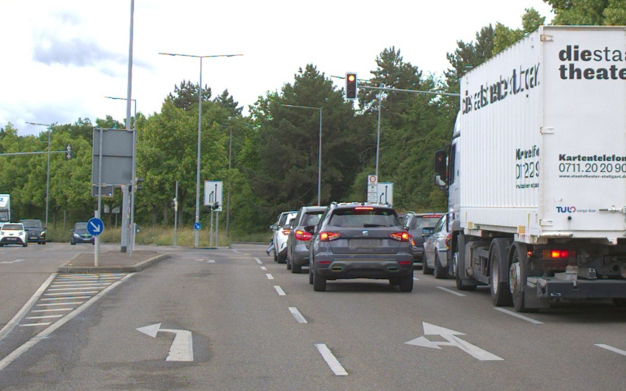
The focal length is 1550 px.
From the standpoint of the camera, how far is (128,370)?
13719 mm

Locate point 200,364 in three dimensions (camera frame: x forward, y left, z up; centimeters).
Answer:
(1435, 104, -155)

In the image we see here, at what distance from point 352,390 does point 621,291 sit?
786cm

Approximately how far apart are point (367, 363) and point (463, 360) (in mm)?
1038

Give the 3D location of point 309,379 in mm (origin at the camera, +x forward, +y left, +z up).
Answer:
(13197, 34, -1560)

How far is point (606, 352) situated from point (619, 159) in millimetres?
4055

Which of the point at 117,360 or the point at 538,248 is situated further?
the point at 538,248

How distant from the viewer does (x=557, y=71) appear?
19.2 meters

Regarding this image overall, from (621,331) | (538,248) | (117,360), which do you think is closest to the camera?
(117,360)

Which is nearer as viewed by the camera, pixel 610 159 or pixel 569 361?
pixel 569 361

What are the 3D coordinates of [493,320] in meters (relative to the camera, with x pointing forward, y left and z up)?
(20.35, -2.36, -1.62)

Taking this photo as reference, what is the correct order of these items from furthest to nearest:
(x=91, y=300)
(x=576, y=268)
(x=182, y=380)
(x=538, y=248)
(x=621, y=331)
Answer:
1. (x=91, y=300)
2. (x=538, y=248)
3. (x=576, y=268)
4. (x=621, y=331)
5. (x=182, y=380)

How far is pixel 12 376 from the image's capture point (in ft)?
43.0

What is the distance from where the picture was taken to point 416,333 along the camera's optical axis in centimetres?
1806

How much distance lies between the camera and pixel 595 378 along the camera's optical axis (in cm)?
1348

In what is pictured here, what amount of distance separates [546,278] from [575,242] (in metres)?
0.65

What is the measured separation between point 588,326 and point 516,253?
3321mm

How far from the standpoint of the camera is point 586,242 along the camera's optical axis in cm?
2016

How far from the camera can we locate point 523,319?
20.3 metres

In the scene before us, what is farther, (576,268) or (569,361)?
(576,268)

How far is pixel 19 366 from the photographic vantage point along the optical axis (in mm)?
13973

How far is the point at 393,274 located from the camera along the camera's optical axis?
85.3 ft

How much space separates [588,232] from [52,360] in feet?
25.0
